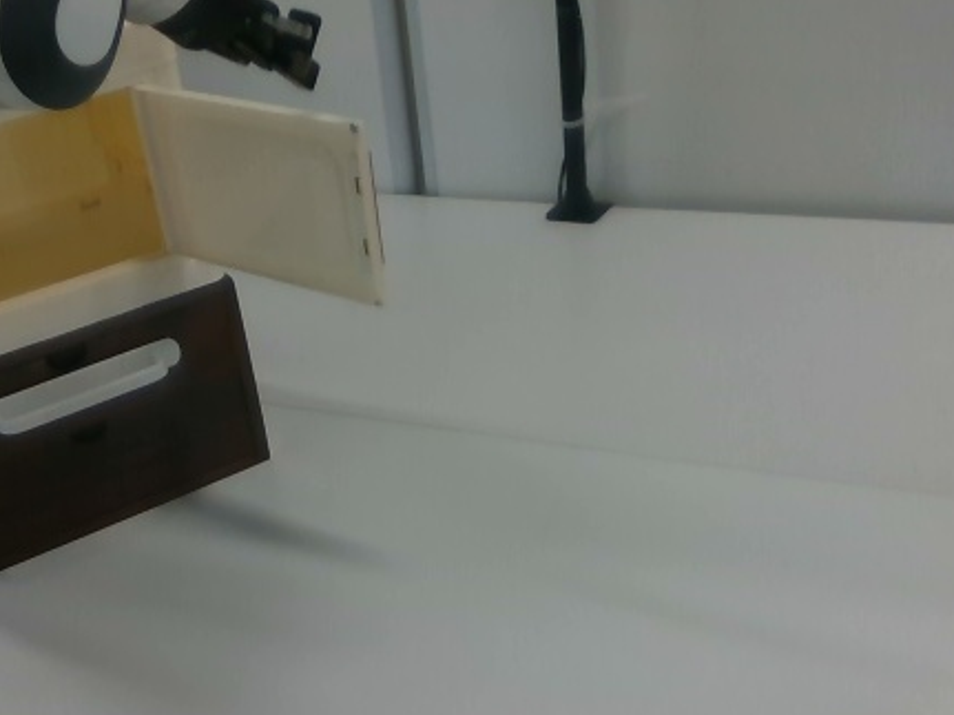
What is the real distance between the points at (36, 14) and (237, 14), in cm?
19.6
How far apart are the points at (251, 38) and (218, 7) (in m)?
0.06
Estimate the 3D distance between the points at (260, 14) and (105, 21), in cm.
17.2
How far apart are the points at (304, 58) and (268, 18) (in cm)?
4.3
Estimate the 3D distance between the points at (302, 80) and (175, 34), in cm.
14.1
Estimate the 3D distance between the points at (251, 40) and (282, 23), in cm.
2.9
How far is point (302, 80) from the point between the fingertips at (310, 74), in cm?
2.0
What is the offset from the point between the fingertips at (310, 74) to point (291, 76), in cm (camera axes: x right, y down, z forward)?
-1.4, 0.8, -2.1
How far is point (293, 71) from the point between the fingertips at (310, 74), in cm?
3.1
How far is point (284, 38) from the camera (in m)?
0.99
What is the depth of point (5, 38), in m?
0.74
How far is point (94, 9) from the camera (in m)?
0.76
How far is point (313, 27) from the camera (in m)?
0.93
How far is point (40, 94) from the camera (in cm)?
76.7
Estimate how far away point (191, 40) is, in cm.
90.8
